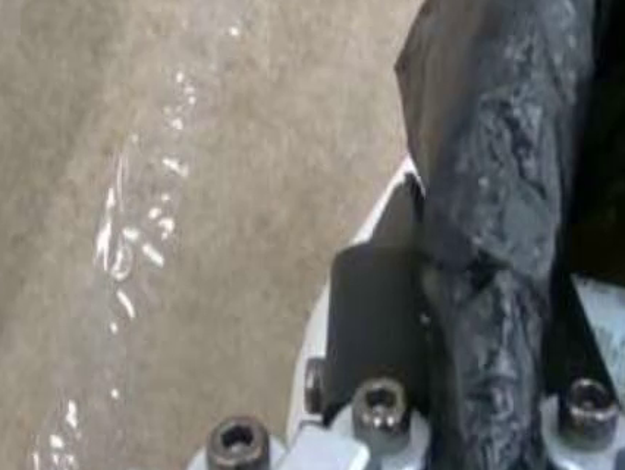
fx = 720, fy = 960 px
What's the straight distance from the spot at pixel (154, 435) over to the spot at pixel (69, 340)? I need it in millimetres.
About 73 millimetres.
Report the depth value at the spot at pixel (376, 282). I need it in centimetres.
About 11.0 centimetres.
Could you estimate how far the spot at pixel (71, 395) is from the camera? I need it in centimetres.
About 46.2 centimetres.
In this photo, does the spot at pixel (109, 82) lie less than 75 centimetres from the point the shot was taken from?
Yes.
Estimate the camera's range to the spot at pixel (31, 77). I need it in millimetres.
About 536 millimetres.
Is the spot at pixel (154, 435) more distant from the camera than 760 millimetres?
No.
